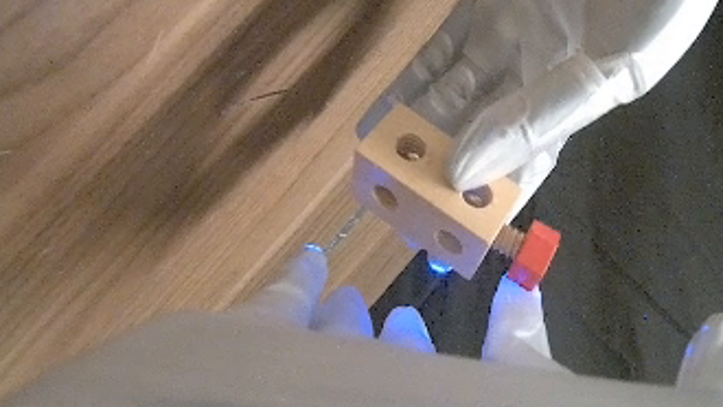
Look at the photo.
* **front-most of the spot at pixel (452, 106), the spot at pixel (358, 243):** the spot at pixel (452, 106)
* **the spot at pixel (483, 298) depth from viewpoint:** 65.9 centimetres
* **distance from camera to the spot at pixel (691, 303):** 60.5 centimetres
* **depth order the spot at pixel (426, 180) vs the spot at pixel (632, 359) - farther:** the spot at pixel (632, 359)
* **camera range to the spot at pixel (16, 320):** 24.7 centimetres
